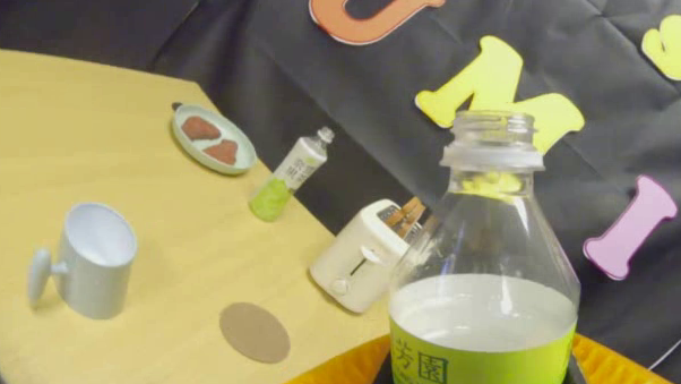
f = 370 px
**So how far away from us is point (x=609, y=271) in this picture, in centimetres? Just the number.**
69.6

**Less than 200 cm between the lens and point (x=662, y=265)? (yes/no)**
yes

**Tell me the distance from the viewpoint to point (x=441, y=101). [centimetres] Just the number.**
81.1

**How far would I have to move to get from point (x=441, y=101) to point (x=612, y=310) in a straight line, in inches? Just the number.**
30.0

